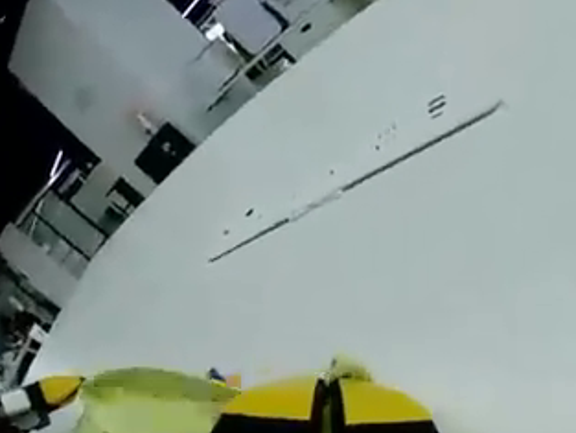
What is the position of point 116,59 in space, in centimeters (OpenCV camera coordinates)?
(-127.8, -112.1, 248.3)

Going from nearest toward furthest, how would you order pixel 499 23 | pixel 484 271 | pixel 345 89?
1. pixel 484 271
2. pixel 499 23
3. pixel 345 89

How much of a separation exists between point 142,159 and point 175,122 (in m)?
0.364

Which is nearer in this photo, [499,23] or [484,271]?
[484,271]

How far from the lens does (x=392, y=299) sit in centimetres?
16.9

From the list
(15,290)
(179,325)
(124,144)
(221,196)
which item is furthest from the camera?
(15,290)

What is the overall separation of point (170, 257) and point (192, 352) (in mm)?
245

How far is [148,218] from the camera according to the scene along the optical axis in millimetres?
899

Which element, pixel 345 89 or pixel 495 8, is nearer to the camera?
pixel 495 8

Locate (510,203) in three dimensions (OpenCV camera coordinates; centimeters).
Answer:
(9.6, -0.4, 14.7)

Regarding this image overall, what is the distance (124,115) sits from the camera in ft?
9.158

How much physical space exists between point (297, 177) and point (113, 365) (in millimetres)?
319

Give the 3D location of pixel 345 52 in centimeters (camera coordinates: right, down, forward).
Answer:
(8.4, -24.7, 54.4)

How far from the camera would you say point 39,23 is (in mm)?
2377

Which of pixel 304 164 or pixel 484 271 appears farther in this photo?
pixel 304 164

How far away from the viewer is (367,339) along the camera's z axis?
164mm

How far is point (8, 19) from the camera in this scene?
7.537 ft

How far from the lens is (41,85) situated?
110.45 inches

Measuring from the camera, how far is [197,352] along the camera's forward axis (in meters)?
0.277

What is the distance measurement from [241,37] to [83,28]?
130.1 cm

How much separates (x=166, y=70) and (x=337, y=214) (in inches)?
113.70

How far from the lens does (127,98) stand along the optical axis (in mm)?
2681

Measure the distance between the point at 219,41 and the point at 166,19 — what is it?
90.4 centimetres
